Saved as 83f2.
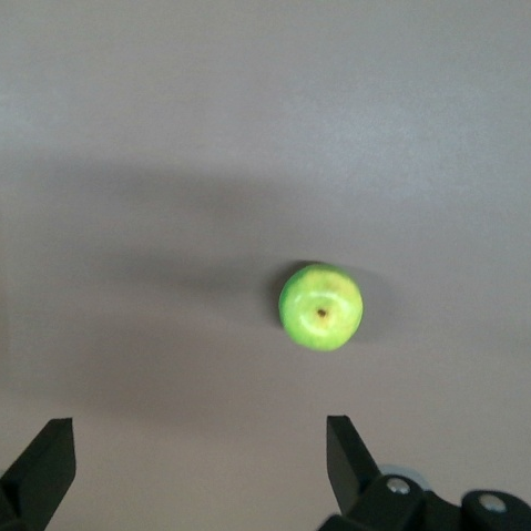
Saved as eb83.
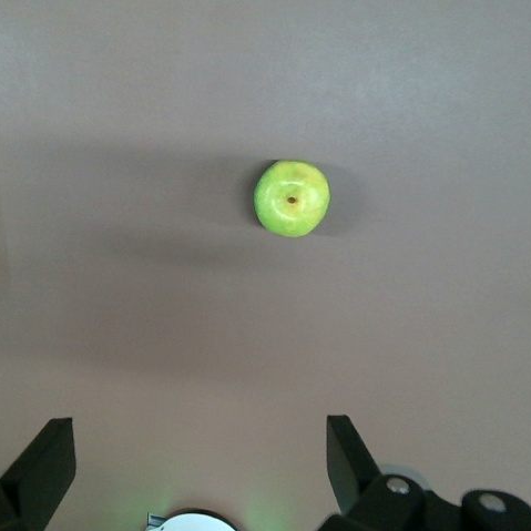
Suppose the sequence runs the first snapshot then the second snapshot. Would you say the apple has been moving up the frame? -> yes
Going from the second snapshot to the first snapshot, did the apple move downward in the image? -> yes
